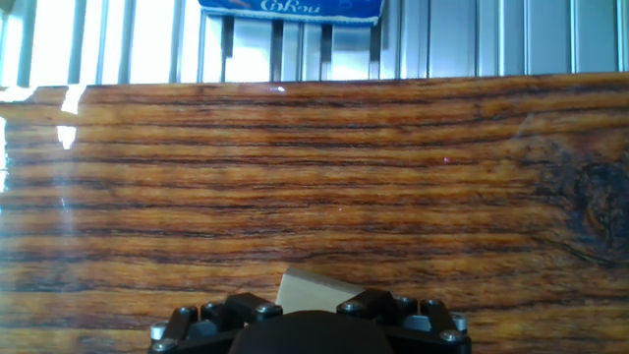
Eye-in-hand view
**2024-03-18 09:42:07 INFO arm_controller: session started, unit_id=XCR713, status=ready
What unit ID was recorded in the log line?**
The recorded unit ID is XCR713.

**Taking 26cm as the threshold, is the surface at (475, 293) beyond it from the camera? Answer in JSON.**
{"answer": true}

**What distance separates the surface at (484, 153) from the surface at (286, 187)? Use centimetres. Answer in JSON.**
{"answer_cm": 15.9}

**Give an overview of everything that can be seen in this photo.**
A glossy brown wooden surface with dark grain fills most of the view, with bright reflections on its left side. Black gripper parts with a pale greyish piece between them show at the bottom edge. At the top there is a ribbed, silvery-blue surface and part of a blue item with white lettering.

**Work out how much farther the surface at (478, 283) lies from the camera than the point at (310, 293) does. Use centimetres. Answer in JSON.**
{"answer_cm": 6.0}

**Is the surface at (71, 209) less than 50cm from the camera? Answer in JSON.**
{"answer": true}

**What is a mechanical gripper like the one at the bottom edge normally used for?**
Grasping and holding objects

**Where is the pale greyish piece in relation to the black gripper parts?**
It is between the black gripper parts at the bottom of the photo.

